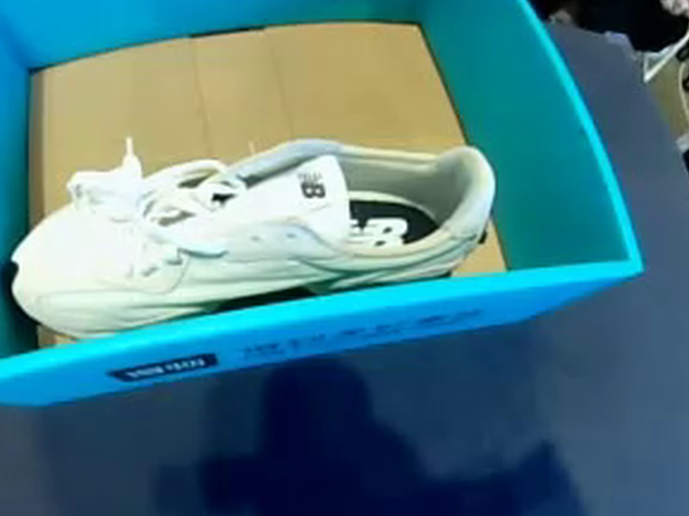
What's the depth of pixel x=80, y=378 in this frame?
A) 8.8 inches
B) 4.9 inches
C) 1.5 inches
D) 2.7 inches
A
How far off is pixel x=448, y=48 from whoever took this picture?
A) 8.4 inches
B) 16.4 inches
B
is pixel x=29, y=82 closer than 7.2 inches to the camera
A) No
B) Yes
A
